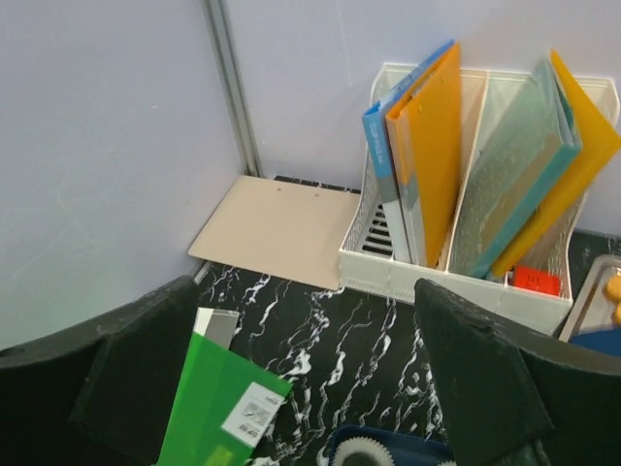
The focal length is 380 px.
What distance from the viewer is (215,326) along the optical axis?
0.604m

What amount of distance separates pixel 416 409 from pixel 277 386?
19.0 centimetres

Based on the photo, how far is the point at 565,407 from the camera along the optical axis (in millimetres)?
62

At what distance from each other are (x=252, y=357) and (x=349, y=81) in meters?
0.490

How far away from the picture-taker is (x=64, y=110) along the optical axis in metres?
0.453

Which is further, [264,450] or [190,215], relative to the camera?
[190,215]

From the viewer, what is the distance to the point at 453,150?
603mm

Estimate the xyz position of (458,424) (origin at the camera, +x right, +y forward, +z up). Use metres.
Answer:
(0.041, 0.105, -0.053)

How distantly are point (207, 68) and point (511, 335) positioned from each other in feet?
2.309

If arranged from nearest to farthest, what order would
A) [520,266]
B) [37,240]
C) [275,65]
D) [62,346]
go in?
[62,346] → [37,240] → [520,266] → [275,65]

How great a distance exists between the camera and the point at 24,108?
413 millimetres

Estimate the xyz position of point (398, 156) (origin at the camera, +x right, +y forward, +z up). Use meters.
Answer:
(0.104, 0.454, 0.096)

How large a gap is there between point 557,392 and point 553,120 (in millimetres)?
445

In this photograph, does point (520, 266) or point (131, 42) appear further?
point (520, 266)

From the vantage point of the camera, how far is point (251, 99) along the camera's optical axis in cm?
76.0

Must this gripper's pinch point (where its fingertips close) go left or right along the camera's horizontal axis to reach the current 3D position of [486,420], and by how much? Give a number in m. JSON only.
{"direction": "right", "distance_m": 0.043}

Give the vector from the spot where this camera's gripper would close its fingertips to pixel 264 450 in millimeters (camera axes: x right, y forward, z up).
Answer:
(-59, 333, -256)

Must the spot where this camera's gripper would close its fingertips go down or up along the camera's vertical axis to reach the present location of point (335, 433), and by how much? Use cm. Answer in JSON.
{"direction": "down", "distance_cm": 21.7}

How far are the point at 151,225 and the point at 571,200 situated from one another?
1.970 feet

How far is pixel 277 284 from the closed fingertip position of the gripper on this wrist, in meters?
0.524

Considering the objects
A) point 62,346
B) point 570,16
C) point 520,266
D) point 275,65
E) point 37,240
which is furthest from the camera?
point 275,65

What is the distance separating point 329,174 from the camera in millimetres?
830

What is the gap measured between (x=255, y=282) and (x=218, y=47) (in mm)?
427

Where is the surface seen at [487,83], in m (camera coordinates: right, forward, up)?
(0.268, 0.572, 0.234)

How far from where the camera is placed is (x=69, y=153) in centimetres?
47.1

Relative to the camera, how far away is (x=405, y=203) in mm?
495

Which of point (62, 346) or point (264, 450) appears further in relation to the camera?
point (264, 450)
